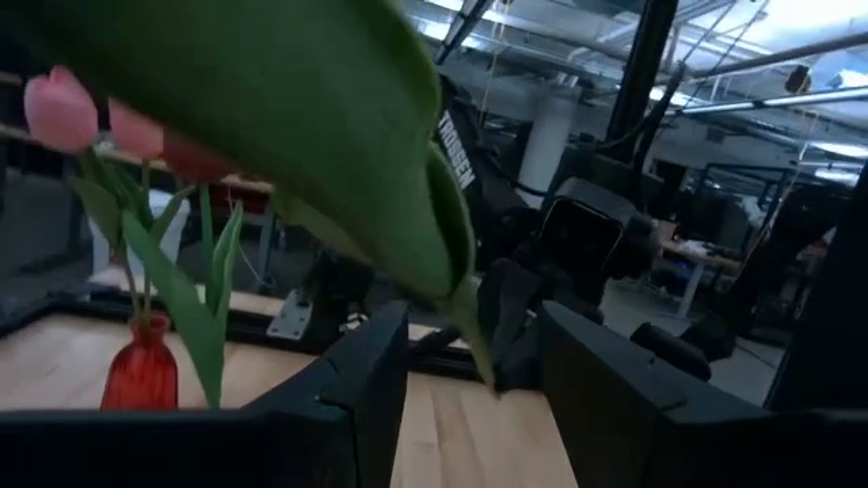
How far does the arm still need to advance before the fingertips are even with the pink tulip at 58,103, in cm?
~15.9 cm

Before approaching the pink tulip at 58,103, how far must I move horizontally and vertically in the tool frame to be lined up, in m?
left 0.223 m, up 0.048 m

